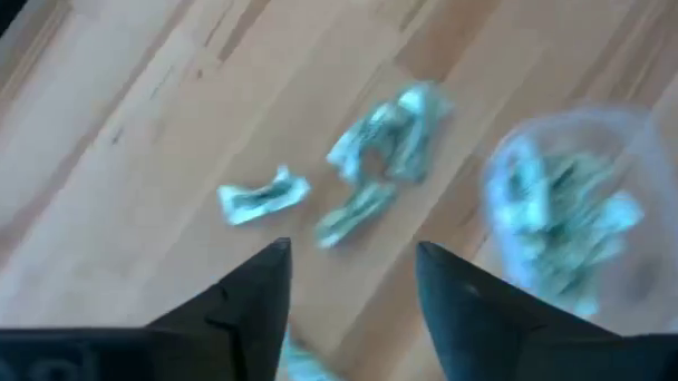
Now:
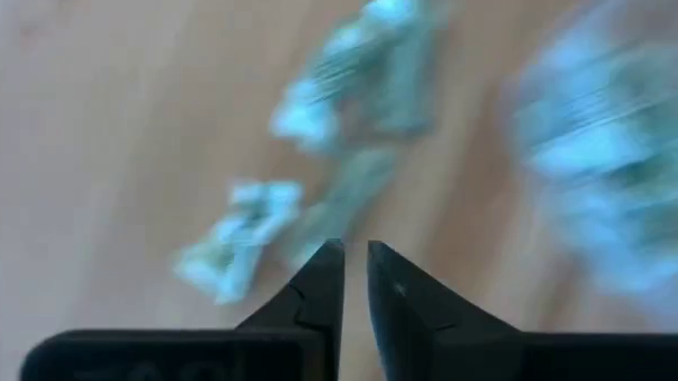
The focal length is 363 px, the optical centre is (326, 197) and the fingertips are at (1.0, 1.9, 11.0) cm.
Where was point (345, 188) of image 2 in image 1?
[358, 204]
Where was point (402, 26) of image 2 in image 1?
[417, 115]
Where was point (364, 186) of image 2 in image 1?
[370, 206]
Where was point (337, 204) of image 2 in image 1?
[351, 212]
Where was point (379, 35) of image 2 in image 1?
[403, 117]
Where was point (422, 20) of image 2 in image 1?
[428, 114]
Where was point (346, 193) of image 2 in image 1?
[358, 207]
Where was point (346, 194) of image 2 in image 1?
[358, 208]
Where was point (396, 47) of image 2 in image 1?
[411, 126]
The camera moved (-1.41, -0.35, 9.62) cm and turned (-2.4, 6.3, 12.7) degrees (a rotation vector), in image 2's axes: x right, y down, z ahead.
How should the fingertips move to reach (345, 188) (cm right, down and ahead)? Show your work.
Same point in image 1: (358, 204)
Lens distortion: small
Without the rotation = (358, 204) rotated by (2.4, -6.3, -12.7) degrees = (317, 186)
Disparity in x = 317 - 345 = -28 px
Pixels from centre = 317 - 326 = -9 px
Depth = (focal length * move right - pixels from centre * move ahead) / disparity = (363 * (-1.41) - (-9) * 9.62) / (-28) = (-511.83 - (-86.58)) / (-28) = -425.25 / (-28) = 15.2 cm
Right of the camera = (x - centre x) * depth / focal length = (345 - 326) * 15.2 / 363 = 0.8 cm
Down from the camera = (y - centre y) * depth / focal length = (188 - 197) * 15.2 / 363 = -0.4 cm
From the fingertips = (right, down, depth) - fingertips = (0.8, -0.4, 15.2) - (1.0, 1.9, 11.0) = (-0.2, -2.3, 4.2) cm
Would closing now pinch that exact spot? no
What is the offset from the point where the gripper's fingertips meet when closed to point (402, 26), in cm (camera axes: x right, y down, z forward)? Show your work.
Same point in image 1: (417, 115)
Lens distortion: small
Without the rotation = (417, 115) rotated by (2.4, -6.3, -12.7) degrees = (355, 87)
Disparity in y = 87 - 26 = 61 px
Pixels from centre = 87 - 197 = -110 px
Depth = (focal length * move down - pixels from centre * move ahead) / disparity = (363 * (-0.35) - (-110) * 9.62) / 61 = (-127.05 - (-1058.2)) / 61 = 931.15 / 61 = 15.3 cm
Right of the camera = (x - centre x) * depth / focal length = (402 - 326) * 15.3 / 363 = 3.2 cm
Down from the camera = (y - centre y) * depth / focal length = (26 - 197) * 15.3 / 363 = -7.2 cm
From the fingertips = (right, down, depth) - fingertips = (3.2, -7.2, 15.3) - (1.0, 1.9, 11.0) = (2.2, -9.1, 4.3) cm
Would closing now pinch that exact spot? no
